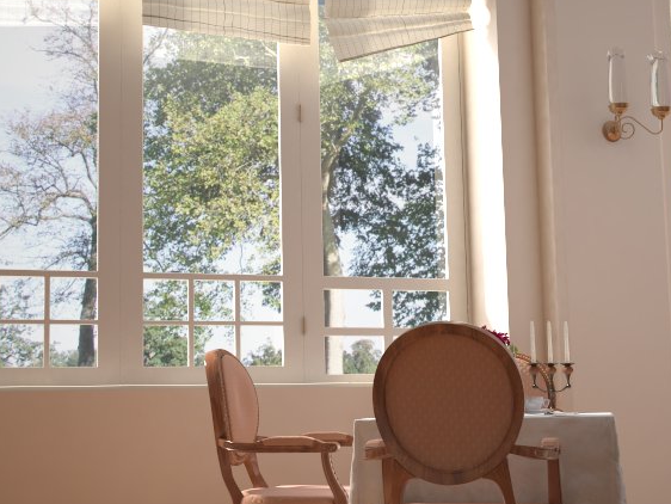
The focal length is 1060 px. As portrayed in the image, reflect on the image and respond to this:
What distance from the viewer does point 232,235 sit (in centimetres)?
478

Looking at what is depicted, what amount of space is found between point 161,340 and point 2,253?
0.77 metres

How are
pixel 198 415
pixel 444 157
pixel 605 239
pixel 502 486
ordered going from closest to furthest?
pixel 502 486, pixel 198 415, pixel 605 239, pixel 444 157

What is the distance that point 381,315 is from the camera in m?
4.97

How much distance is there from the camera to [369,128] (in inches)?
200

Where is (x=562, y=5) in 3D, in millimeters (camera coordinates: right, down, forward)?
(1044, -1132, 4946)

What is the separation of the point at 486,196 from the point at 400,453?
252 centimetres

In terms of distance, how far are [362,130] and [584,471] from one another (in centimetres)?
242

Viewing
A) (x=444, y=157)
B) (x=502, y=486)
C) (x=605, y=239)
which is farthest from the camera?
(x=444, y=157)

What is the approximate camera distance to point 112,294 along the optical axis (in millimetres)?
4551

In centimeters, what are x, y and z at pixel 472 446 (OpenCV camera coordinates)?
(34, 49, 266)

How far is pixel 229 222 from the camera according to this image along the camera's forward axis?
15.7ft

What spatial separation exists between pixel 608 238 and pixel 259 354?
1.67 metres

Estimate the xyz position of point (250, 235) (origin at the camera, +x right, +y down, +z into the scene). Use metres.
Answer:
(-0.39, -0.07, 4.81)

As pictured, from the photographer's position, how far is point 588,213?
190 inches

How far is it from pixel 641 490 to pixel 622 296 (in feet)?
2.84

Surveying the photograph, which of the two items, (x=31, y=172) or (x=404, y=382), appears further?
(x=31, y=172)

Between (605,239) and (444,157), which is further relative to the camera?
(444,157)

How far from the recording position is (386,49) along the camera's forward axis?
4946 mm

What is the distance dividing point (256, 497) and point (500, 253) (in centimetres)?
192

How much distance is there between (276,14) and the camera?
15.7 feet

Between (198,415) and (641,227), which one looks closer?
(198,415)

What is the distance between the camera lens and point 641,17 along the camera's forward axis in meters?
5.09
